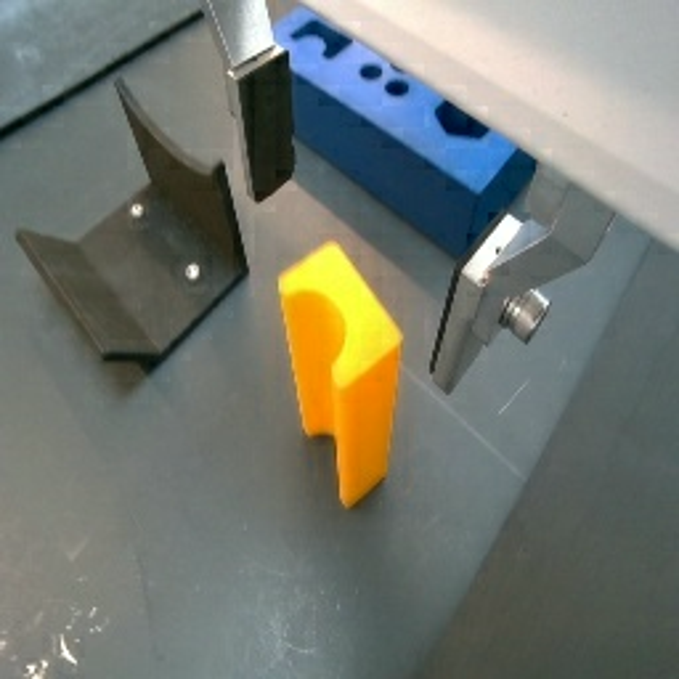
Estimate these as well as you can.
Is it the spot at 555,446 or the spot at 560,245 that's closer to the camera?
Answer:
The spot at 560,245.
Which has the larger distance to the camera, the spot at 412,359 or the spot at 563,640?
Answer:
The spot at 412,359.
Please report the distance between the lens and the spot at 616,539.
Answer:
6.6 inches.
